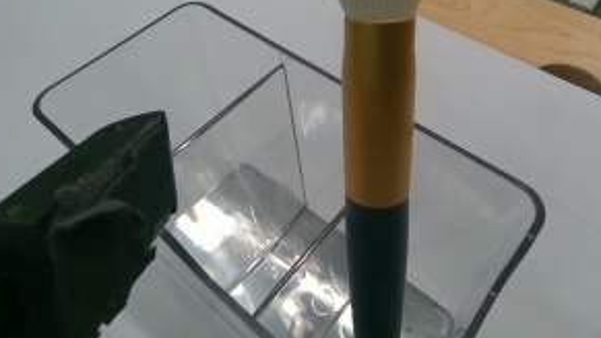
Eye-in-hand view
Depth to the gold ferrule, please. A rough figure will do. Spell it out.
Ten centimetres.
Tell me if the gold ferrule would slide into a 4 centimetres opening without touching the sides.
Yes.
